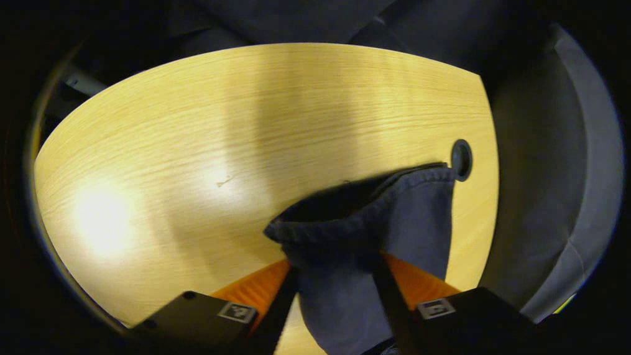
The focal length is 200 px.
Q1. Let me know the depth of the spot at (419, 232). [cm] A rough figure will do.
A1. About 17 cm

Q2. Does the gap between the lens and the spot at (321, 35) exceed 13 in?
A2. Yep

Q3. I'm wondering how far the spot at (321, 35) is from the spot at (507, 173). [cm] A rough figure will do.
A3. About 59 cm

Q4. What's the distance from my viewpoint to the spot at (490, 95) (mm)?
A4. About 238 mm

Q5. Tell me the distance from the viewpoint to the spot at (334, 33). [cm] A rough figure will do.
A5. About 41 cm

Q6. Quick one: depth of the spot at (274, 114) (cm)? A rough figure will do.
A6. About 15 cm

